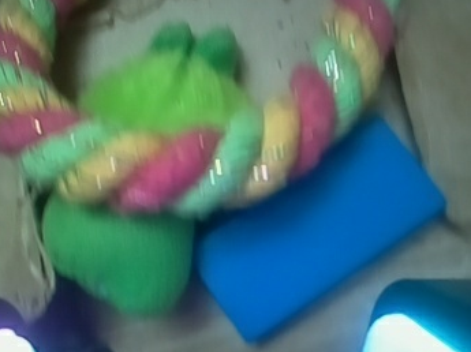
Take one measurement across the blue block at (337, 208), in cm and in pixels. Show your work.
Physical span ≈ 6.1 cm
Edge pixels: (214, 296), (413, 156)
Span in the image = sqrt((413 - 214)^2 + (296 - 156)^2) = 243 px
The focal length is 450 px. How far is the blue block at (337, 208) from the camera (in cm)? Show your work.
Distance = focal length * physical span / span in the image = 450 * 6.1 / 243 = 11.3 cm
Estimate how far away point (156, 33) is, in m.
0.127
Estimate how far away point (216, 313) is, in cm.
12.3
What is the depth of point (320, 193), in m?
0.112
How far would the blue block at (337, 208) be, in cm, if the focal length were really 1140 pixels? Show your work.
Distance = focal length * physical span / span in the image = 1140 * 6.1 / 243 = 28.6 cm
